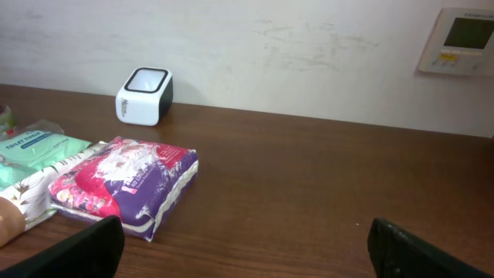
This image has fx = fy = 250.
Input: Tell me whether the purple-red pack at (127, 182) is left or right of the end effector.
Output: Left.
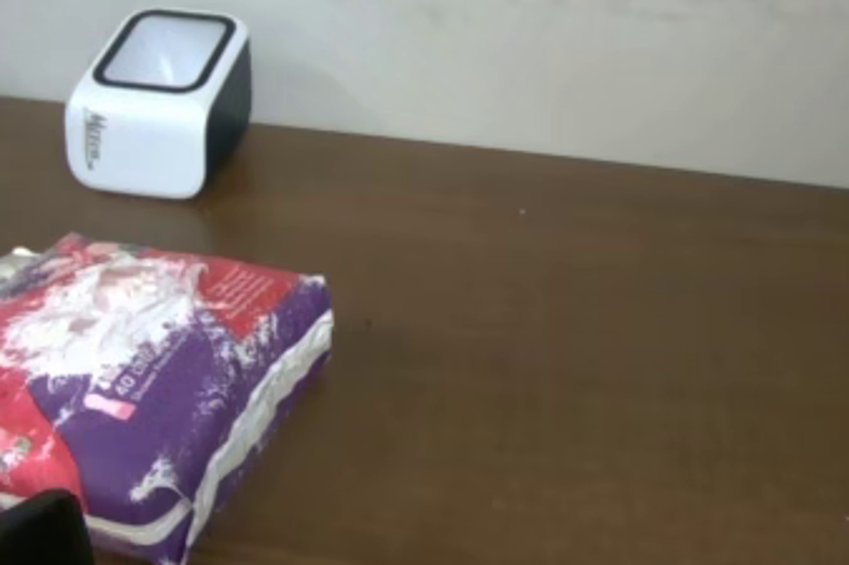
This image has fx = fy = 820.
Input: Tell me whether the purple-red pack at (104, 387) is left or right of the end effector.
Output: Left.
